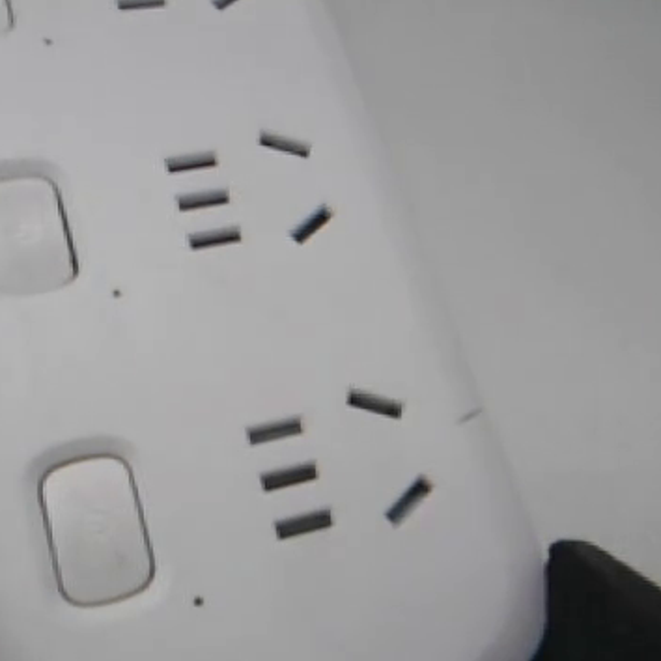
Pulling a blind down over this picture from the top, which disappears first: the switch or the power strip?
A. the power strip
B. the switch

A. the power strip

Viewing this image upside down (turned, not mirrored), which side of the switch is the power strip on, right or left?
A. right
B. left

B. left

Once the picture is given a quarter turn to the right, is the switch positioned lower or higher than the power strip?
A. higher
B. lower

A. higher

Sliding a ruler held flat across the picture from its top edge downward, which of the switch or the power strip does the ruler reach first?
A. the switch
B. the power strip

B. the power strip

